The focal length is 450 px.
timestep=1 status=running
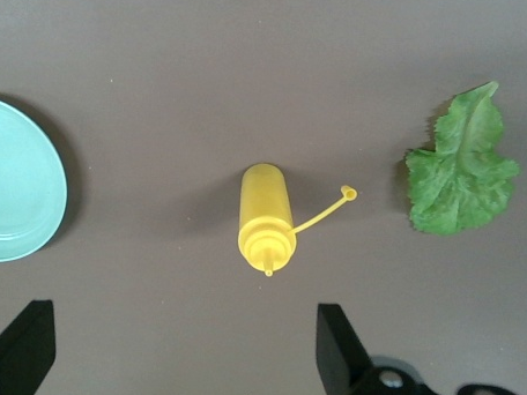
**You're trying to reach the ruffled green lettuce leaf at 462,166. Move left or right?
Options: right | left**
right

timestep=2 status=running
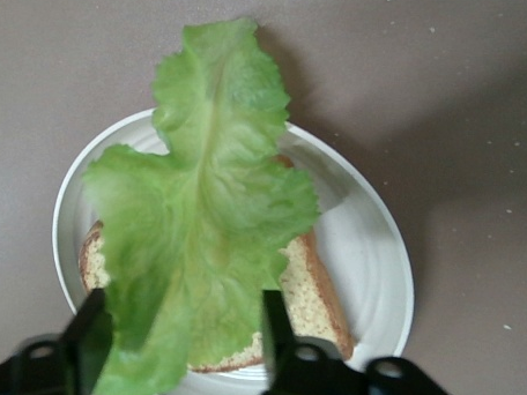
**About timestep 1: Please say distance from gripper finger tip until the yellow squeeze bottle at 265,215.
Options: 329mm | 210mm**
210mm

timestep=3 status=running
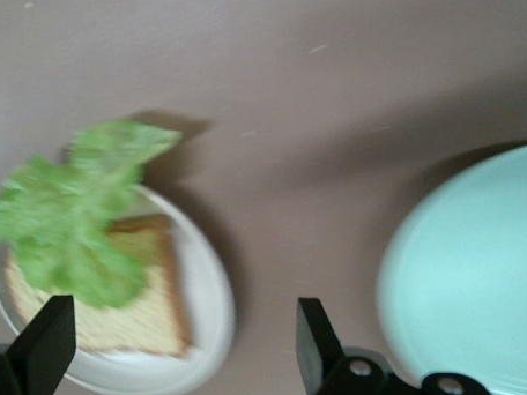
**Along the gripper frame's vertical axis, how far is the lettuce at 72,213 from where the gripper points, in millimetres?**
5mm up

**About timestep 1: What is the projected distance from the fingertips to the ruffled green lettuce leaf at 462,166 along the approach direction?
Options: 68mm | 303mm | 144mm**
303mm

